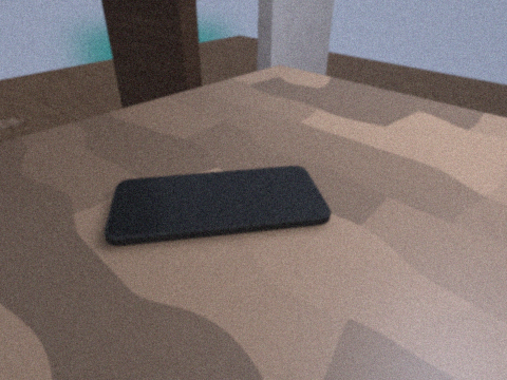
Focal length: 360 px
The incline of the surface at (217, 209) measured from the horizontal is 0 deg.
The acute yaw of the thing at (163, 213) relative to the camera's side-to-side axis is 10 deg.
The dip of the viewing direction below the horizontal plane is 33 deg.
